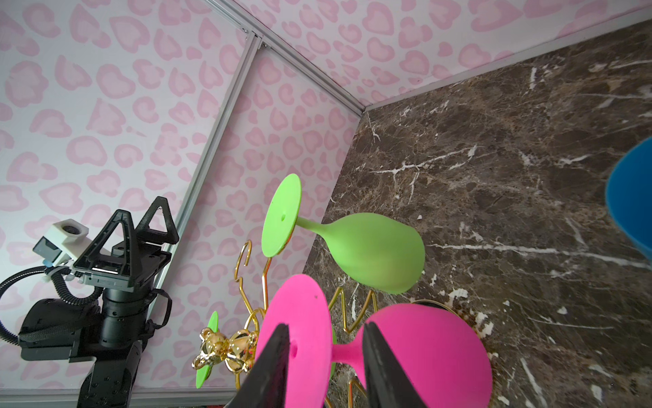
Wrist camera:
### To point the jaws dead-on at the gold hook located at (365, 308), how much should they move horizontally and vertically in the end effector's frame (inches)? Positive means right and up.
3.6, -12.2

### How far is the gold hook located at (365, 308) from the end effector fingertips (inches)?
16.8

